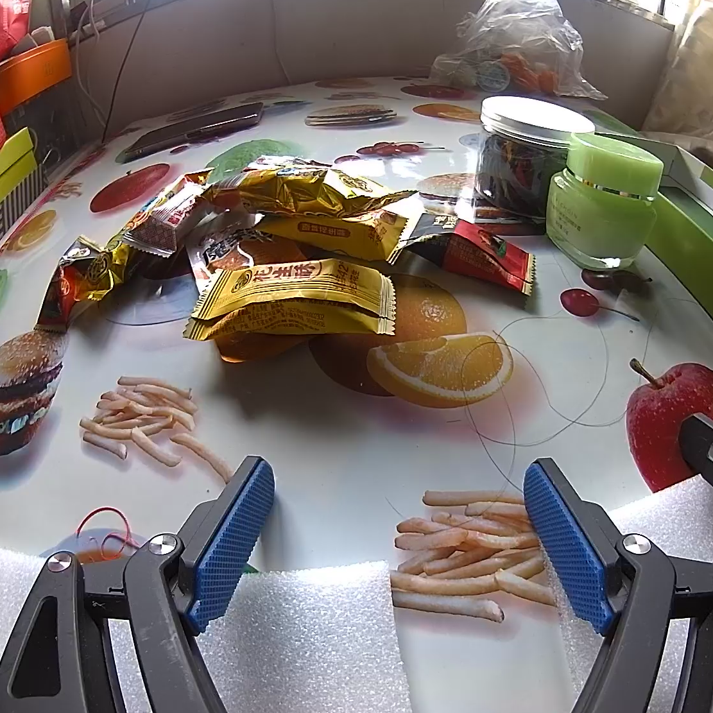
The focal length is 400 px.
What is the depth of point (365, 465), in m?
0.124
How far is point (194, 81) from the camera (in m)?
0.443
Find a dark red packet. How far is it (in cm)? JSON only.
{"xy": [454, 244], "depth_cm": 17.2}
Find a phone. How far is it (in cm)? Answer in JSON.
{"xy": [222, 122], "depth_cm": 33.5}
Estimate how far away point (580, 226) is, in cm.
17.2
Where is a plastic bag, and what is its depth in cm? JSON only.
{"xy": [518, 44], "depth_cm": 38.2}
